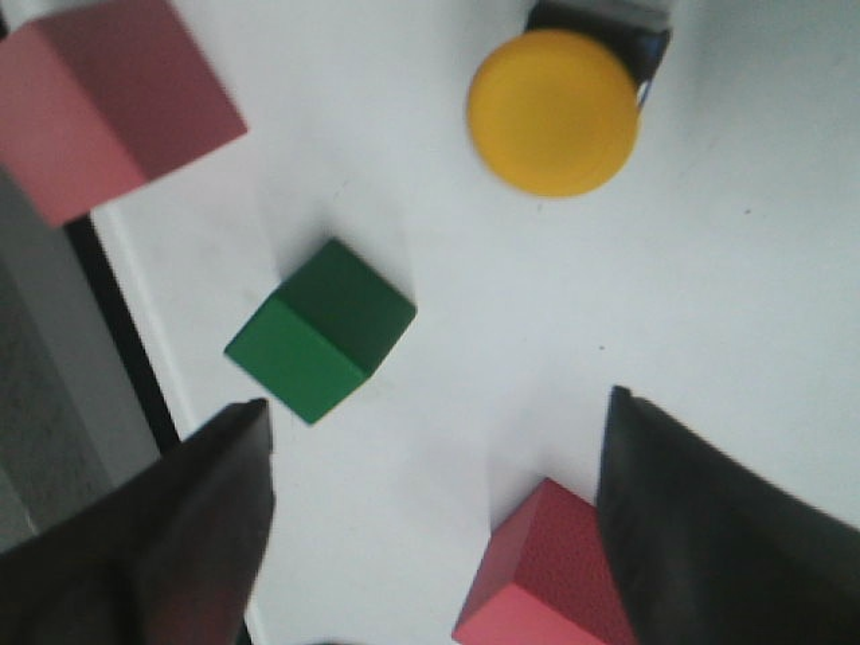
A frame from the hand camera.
Viewing this photo upside down, on which side of the green cube at (320, 335) does the pink block at (112, 101) appear: right or left?
[1] left
[2] right
-> 2
Suppose the robot picks up the green cube at (320, 335), then the pink block at (112, 101). Which way does its hand move between the picks, left or right?
[1] left
[2] right
-> 1
